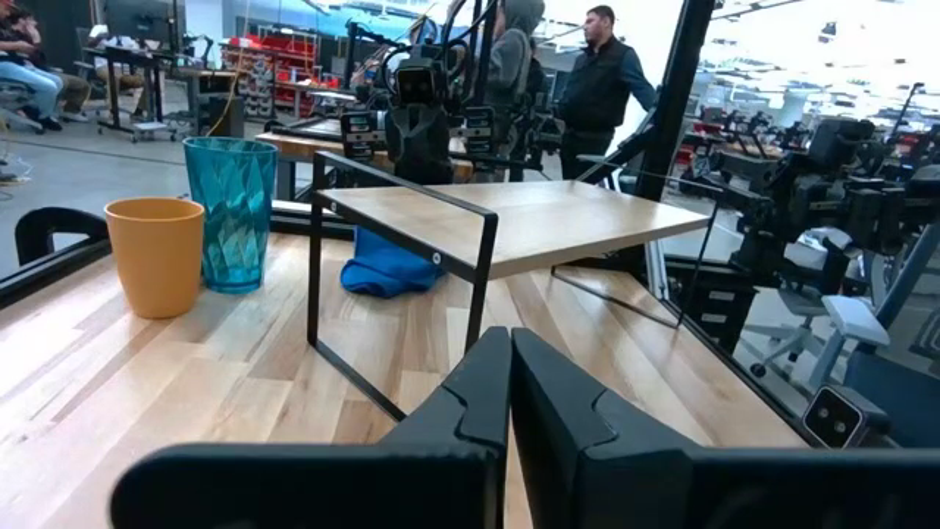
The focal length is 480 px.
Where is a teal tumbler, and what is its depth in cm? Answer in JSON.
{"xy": [229, 162], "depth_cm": 47.4}
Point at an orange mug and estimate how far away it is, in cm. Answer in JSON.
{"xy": [154, 225], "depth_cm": 40.9}
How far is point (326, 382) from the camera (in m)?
0.400
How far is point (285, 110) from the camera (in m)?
4.851
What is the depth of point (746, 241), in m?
0.831
